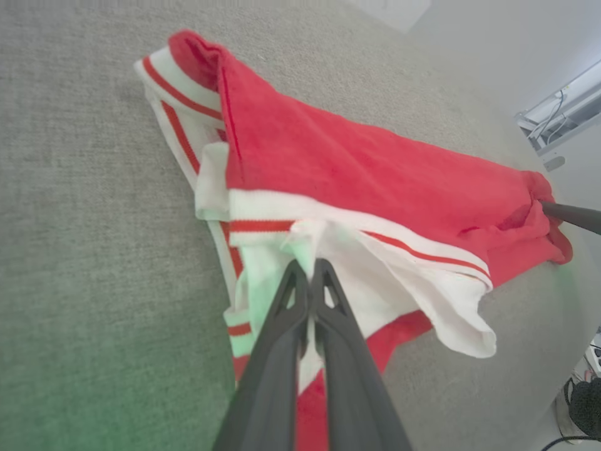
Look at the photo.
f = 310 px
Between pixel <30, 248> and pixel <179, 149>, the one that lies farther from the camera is pixel <179, 149>.
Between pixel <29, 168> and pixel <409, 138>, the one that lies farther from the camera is pixel <409, 138>.
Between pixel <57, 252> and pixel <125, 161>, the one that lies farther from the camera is pixel <125, 161>.
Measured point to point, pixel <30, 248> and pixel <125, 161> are 0.042 m apart.
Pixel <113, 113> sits 0.123 m from the camera.
